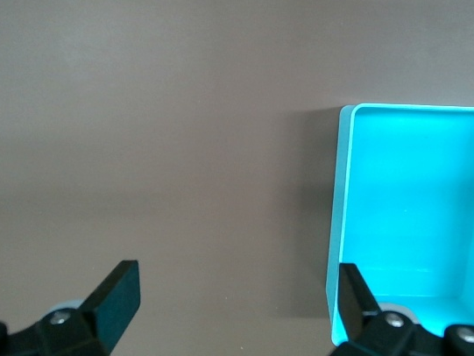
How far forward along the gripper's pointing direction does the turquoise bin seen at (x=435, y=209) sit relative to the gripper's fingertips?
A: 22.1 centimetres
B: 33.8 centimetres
B
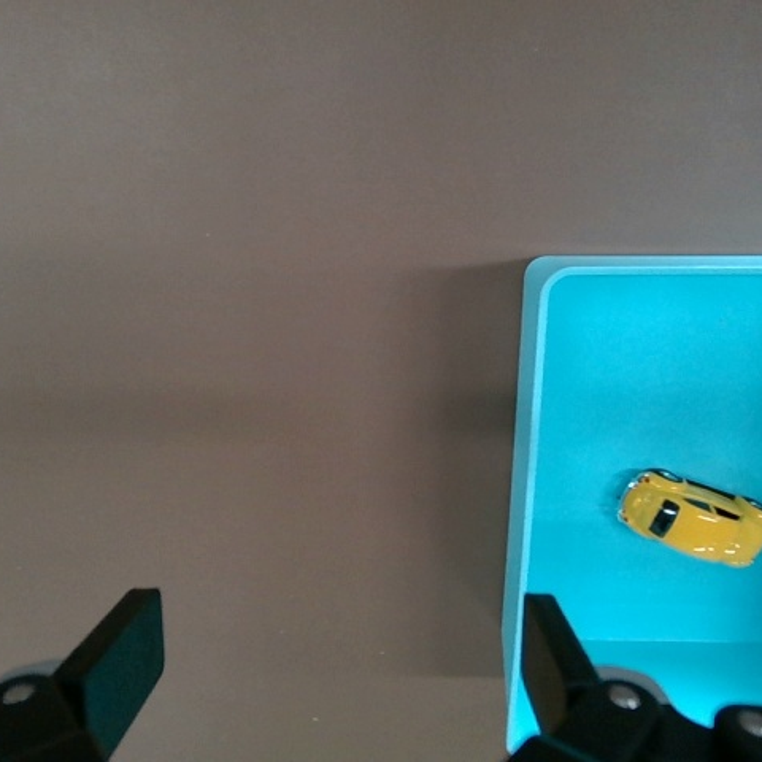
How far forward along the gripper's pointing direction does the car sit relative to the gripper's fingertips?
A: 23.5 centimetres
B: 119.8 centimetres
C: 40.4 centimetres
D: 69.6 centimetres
A
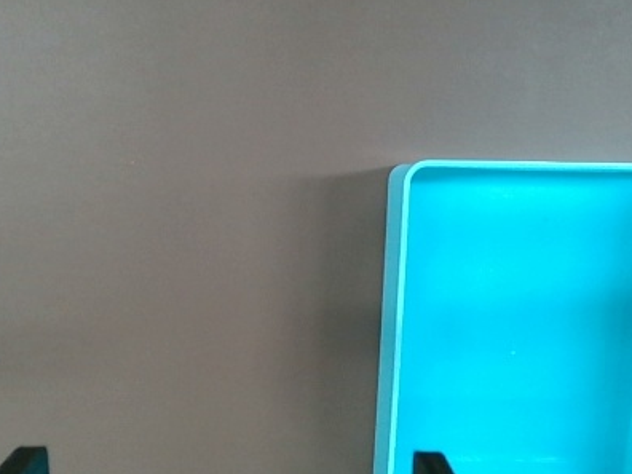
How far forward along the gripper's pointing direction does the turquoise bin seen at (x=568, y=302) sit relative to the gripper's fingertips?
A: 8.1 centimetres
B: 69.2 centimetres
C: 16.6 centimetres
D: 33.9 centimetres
D
